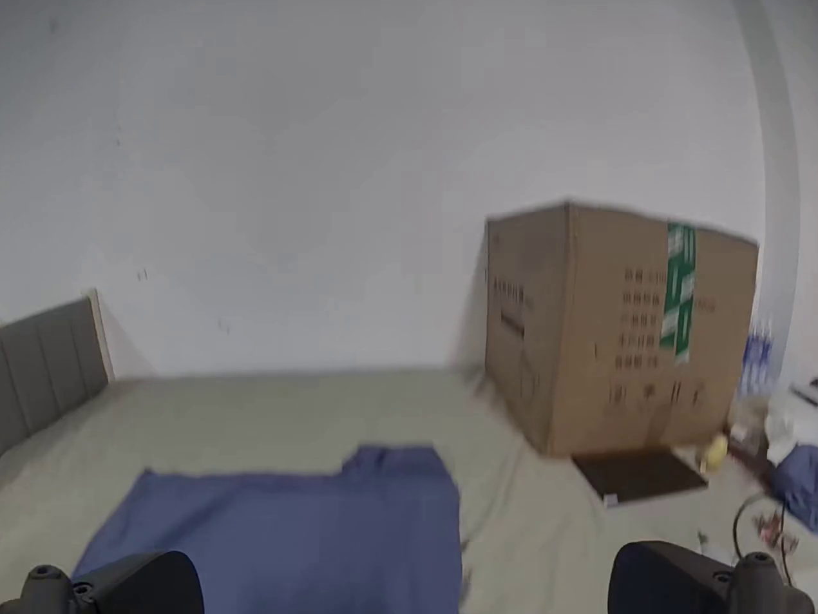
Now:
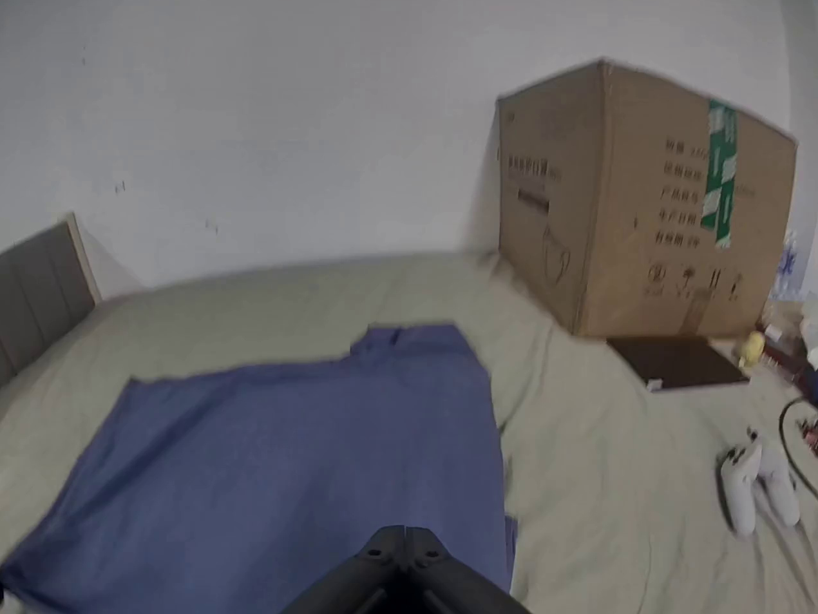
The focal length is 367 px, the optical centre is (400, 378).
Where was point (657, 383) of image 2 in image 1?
[613, 498]
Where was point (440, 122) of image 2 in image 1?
[433, 246]
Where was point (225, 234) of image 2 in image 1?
[235, 337]
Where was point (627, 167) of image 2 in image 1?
[589, 304]
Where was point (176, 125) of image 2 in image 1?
[196, 229]
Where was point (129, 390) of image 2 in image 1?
[144, 479]
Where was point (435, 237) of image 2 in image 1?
[426, 353]
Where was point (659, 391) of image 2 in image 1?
[615, 506]
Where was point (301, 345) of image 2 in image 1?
[298, 457]
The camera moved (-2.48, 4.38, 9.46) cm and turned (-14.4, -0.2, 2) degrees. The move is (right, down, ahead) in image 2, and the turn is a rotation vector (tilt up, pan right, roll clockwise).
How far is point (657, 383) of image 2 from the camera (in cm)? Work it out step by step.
Match in image 1: (613, 498)
Lens distortion: too large to triangulate
Depth by eye ≈ 49.2 cm
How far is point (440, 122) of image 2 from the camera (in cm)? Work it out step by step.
Match in image 1: (433, 246)
Lens distortion: too large to triangulate
Depth by eye ≈ 89.2 cm
